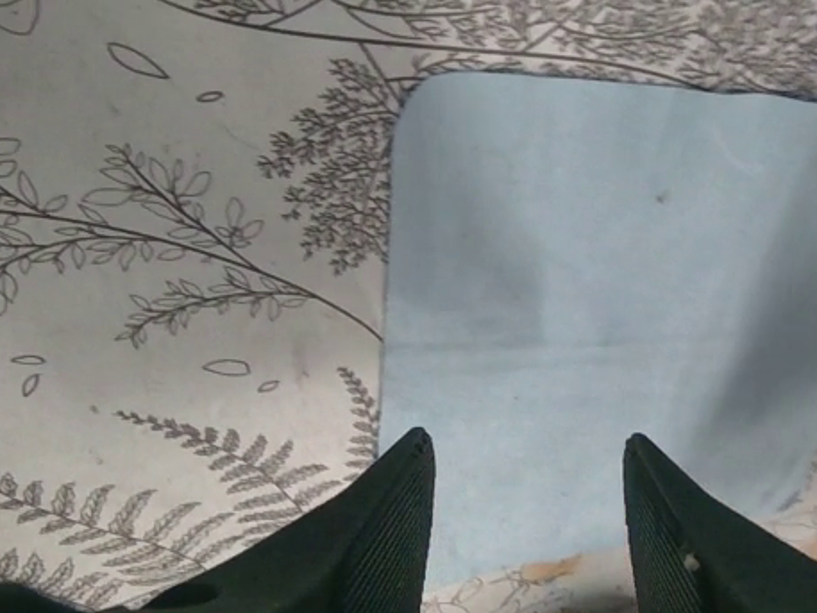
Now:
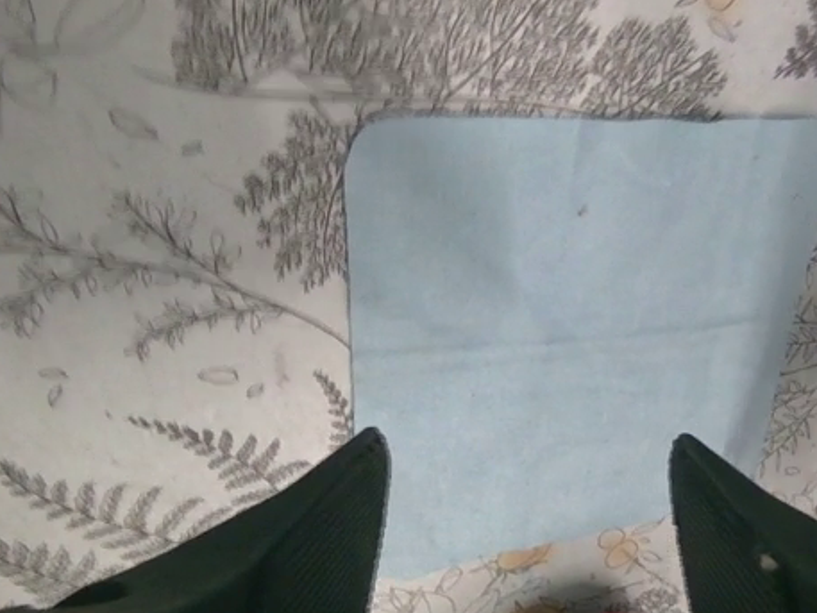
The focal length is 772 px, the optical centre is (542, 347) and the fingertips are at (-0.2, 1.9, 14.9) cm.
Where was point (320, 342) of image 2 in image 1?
[349, 333]
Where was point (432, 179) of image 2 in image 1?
[497, 149]
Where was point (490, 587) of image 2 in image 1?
[510, 598]
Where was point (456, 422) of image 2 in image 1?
[494, 427]
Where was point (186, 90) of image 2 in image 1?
[207, 20]
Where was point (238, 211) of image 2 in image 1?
[262, 176]
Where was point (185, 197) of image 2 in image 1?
[197, 155]
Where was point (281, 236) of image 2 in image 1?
[312, 208]
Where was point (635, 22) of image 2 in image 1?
out of view
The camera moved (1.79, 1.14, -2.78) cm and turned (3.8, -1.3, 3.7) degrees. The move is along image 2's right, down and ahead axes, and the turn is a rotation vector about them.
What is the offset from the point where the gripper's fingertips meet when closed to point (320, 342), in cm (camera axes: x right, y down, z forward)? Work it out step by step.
Match in image 1: (349, 333)
Lens distortion: small
With the camera's turn undone = (349, 333) rotated by (-3.8, 1.3, -3.7) degrees = (368, 396)
Shift in y = 396 - 342 = 54 px
Pixels from centre = 396 - 347 = 49 px
Depth = (focal length × move down - pixels from centre × move ahead) / shift = (772 × 1.14 - 49 × (-2.78)) / 54 = (880.08 - (-136.22)) / 54 = 1016.3 / 54 = 18.8 cm
Right of the camera = (x - centre x) × depth / focal length = (320 - 542) × 18.8 / 772 = -5.4 cm
Down from the camera = (y - centre y) × depth / focal length = (342 - 347) × 18.8 / 772 = -0.1 cm
Offset = (right, down, depth) - fingertips = (-5.4, -0.1, 18.8) - (-0.2, 1.9, 14.9) = (-5.2, -2.0, 3.9) cm
Between the fingers? no
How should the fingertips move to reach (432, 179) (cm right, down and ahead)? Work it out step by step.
Match in image 1: (497, 149)
Lens distortion: small
With the camera's turn undone = (497, 149) rotated by (-3.8, 1.3, -3.7) degrees = (504, 206)
Shift in x = 504 - 432 = 72 px
Pixels from centre = 504 - 542 = -38 px
Depth = (focal length × move right - pixels from centre × move ahead) / shift = (772 × 1.79 - (-38) × (-2.78)) / 72 = (1381.88 - 105.64) / 72 = 1276.24 / 72 = 17.7 cm
Right of the camera = (x - centre x) × depth / focal length = (432 - 542) × 17.7 / 772 = -2.5 cm
Down from the camera = (y - centre y) × depth / focal length = (179 - 347) × 17.7 / 772 = -3.9 cm
Offset = (right, down, depth) - fingertips = (-2.5, -3.9, 17.7) - (-0.2, 1.9, 14.9) = (-2.3, -5.8, 2.8) cm
Between the fingers? no
